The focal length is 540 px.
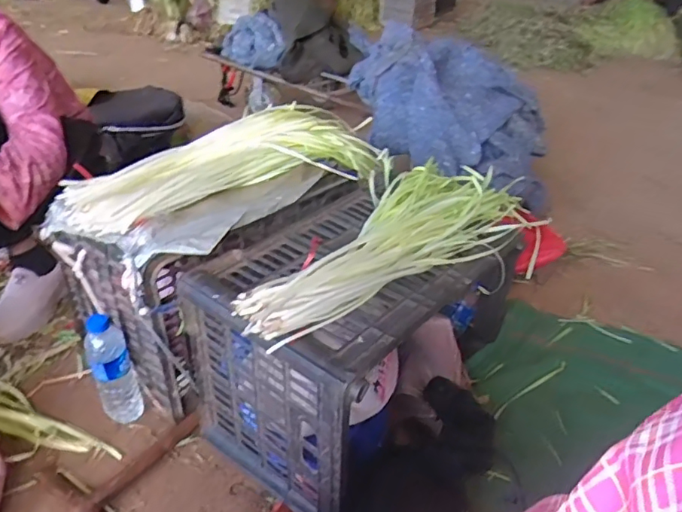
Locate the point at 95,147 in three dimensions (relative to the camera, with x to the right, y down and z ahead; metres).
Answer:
(-0.521, -0.230, 1.147)

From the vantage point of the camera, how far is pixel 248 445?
2.599ft

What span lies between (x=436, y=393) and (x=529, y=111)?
0.92m

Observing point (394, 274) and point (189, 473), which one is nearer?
point (394, 274)

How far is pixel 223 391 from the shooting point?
0.78m

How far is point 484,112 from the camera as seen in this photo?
4.298ft

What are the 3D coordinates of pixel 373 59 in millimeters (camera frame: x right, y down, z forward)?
(84, -506, 1392)

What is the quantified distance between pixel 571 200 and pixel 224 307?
108.0 cm

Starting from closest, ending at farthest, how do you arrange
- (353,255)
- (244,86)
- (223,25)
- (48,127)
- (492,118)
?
(353,255) → (48,127) → (492,118) → (244,86) → (223,25)

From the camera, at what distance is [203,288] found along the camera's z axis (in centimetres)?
68.3

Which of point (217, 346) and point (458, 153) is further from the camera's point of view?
point (458, 153)

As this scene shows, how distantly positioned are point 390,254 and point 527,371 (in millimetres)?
426

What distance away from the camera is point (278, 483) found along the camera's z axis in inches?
30.55

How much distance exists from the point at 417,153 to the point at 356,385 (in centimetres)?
87.9

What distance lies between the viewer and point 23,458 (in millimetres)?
810

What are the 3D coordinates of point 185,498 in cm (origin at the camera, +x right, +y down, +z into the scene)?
(-22.5, 35.2, 78.2)

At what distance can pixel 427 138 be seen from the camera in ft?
4.17

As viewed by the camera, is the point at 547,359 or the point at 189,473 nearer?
the point at 189,473

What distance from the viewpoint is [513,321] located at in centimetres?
107.4

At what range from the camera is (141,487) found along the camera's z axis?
786 mm

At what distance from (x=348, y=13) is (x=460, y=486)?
7.800 feet

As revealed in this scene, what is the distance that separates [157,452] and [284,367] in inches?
12.36

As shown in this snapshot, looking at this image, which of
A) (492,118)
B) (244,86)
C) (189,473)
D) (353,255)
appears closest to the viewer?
(353,255)
